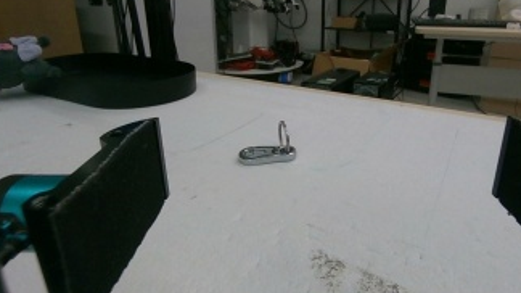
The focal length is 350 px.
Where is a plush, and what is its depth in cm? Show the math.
Pixel: (10, 65)
Edge pixels: (10, 39), (20, 83)
Span in pixels = √((20 - 10)² + (83 - 39)²) = 45 px
Actual span ≈ 5.9 cm
Distance = focal length × actual span / span in pixels = 350 × 5.9 / 45 = 45.9 cm
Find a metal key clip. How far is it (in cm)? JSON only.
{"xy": [256, 155], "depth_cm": 29.2}
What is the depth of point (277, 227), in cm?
21.0
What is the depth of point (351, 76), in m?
1.82
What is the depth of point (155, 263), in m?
0.18
